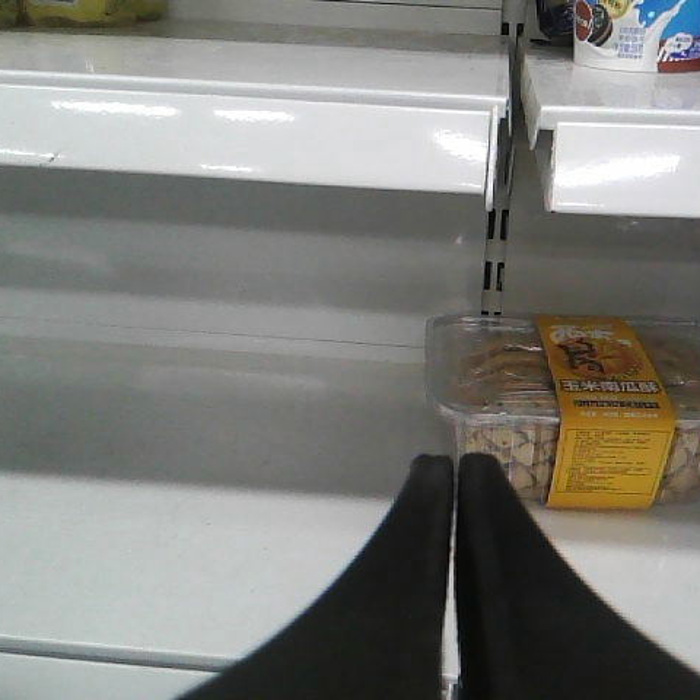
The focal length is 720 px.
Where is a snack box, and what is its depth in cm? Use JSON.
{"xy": [489, 379], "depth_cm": 49.8}
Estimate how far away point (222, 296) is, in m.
0.685
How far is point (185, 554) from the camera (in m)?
0.459
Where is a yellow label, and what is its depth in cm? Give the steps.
Position in the image: (619, 416)
Opposite edges: (560, 414), (672, 407)
Apparent size = √((672 − 560)² + (414 − 407)²) = 112 px
Real size ≈ 7.3 cm
Depth = focal length × real size ÷ apparent size = 720 × 7.3 ÷ 112 = 46.9 cm
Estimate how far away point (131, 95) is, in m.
0.256
